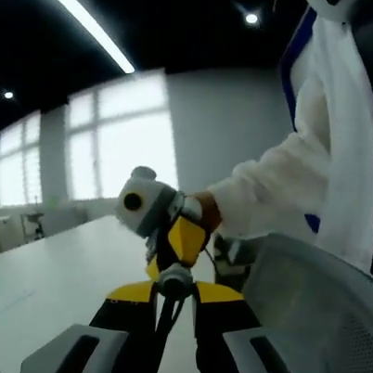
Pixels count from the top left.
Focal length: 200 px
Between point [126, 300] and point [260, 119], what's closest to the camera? point [126, 300]
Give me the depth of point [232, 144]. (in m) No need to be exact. 2.4
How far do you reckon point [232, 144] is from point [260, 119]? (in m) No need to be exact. 0.5
